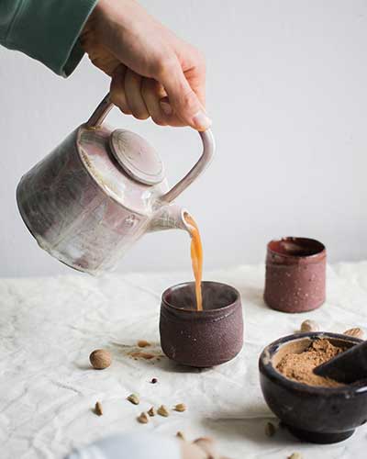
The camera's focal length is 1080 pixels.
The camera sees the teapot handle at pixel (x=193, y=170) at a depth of 101.9 centimeters.
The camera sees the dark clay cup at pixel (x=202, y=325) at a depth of 106.7 centimeters.
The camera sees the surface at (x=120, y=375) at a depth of 108.7 centimeters.
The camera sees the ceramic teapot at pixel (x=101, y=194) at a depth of 100.8 centimeters.
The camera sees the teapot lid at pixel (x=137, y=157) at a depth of 103.3 centimeters.
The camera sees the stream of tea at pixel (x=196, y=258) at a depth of 112.5 centimeters.
